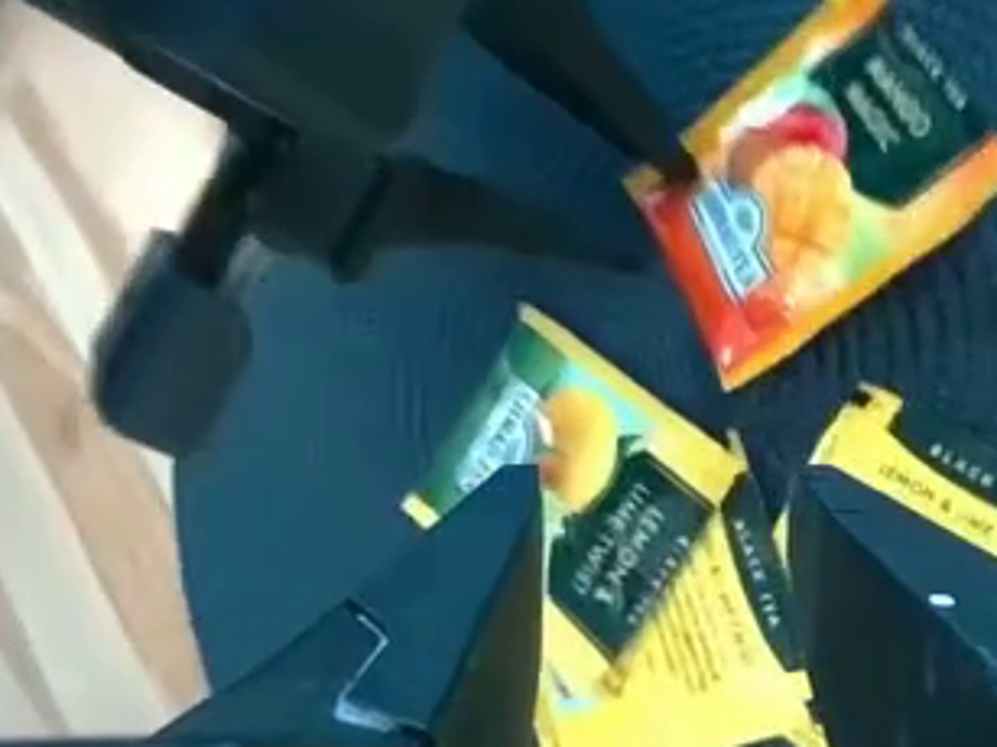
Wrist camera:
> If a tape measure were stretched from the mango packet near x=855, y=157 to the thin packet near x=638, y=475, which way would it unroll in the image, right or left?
left
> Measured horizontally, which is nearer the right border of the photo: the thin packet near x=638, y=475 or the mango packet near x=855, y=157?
the mango packet
